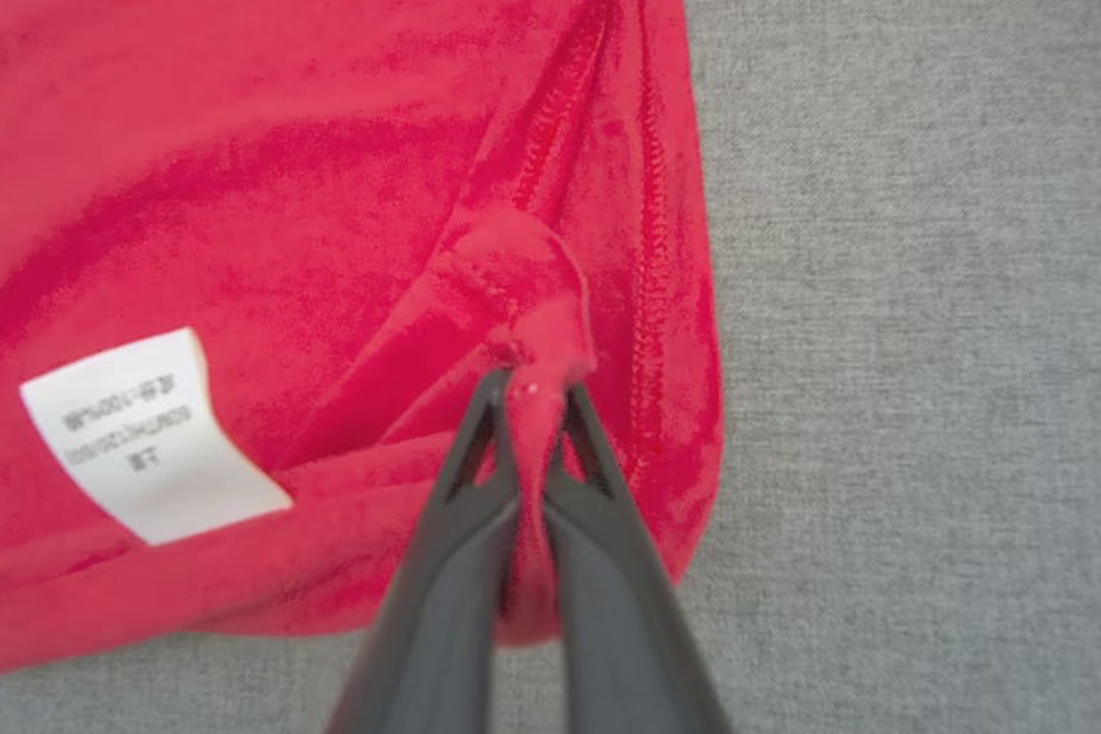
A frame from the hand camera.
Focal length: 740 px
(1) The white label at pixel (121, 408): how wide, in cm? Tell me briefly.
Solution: Just about 3.3 cm.
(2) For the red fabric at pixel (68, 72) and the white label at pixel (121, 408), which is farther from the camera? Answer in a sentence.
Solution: The farther one is the red fabric.
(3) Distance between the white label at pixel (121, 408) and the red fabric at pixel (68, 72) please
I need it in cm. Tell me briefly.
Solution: 9.6 cm
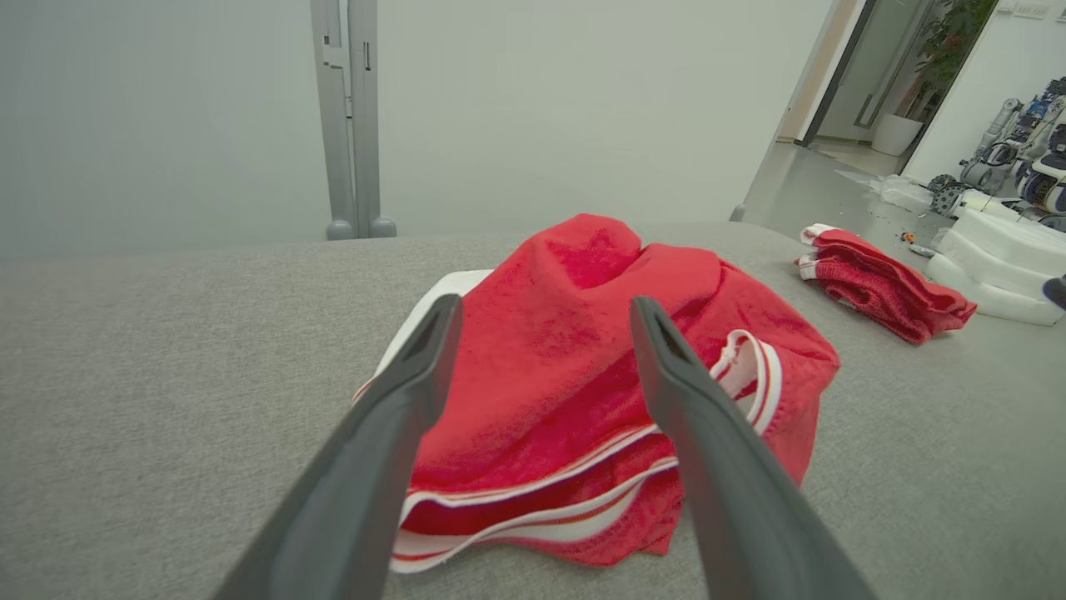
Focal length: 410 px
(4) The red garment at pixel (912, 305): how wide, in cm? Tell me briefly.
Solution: Just about 5.7 cm.
